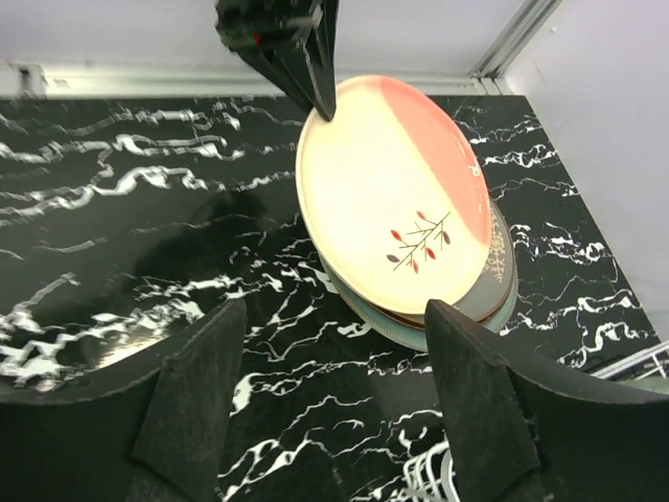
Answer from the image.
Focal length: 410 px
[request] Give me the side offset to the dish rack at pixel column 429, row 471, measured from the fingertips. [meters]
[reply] Right 0.082 m.
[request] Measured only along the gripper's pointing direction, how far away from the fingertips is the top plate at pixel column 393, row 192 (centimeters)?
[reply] Approx. 18.7 cm.
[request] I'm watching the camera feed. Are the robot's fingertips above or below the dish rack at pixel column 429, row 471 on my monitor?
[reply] Above.
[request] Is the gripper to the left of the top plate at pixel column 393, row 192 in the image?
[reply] Yes.
